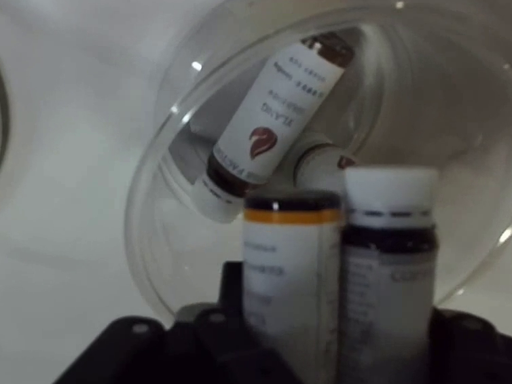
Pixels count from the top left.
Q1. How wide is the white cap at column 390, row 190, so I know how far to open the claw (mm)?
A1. 21 mm

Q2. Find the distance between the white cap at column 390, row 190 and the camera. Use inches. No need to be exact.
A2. 5 in

